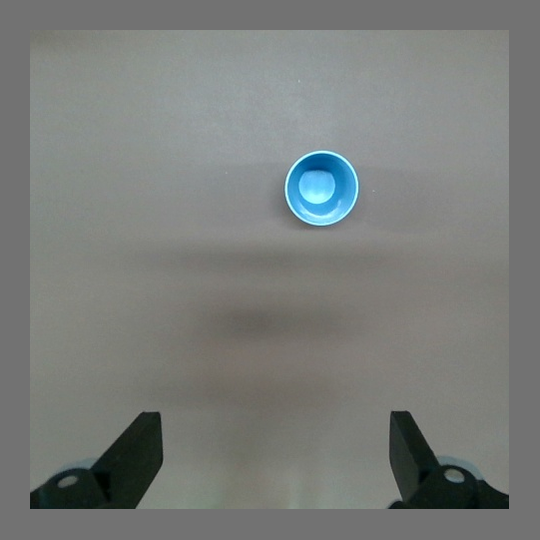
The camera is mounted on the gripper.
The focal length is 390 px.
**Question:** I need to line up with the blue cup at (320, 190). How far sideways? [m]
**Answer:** right by 0.035

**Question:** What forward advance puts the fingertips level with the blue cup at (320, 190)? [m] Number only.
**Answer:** 0.355

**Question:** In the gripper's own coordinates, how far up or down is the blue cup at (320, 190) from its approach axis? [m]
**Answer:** up by 0.141

